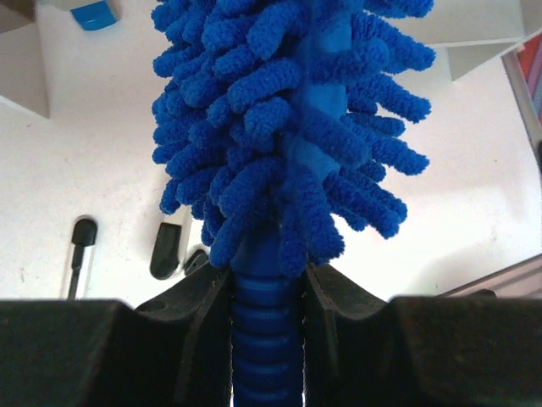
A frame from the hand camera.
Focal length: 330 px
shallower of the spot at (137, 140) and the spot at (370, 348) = the spot at (370, 348)
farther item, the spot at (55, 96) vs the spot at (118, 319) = the spot at (55, 96)
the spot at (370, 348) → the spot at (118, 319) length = 3.4 cm
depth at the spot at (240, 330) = 10.9 cm
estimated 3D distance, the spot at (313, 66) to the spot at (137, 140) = 39.0 cm
